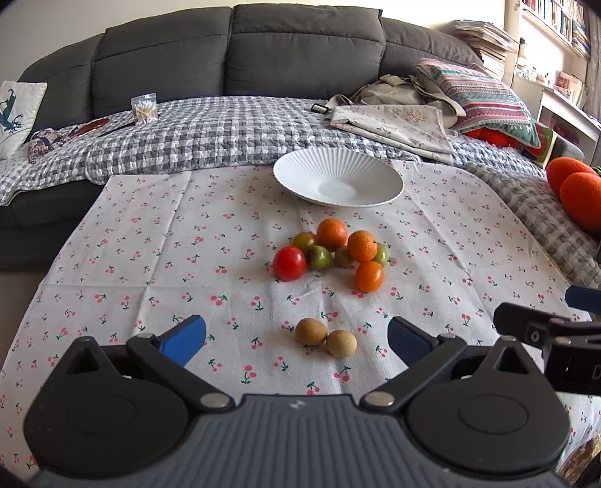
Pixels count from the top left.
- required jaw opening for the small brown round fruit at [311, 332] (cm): 2.9
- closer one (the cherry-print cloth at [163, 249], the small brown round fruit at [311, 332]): small brown round fruit
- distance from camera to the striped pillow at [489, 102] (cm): 60.0
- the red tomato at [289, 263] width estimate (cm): 3.7
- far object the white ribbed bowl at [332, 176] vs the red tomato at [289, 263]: white ribbed bowl
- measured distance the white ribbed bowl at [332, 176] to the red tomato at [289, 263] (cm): 25.9
